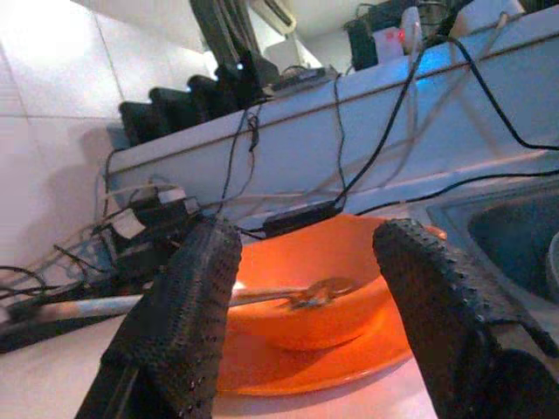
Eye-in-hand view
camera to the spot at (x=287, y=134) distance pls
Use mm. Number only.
633
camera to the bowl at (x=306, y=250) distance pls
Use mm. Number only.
342
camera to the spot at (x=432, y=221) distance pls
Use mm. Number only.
474
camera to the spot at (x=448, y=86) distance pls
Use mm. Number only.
545
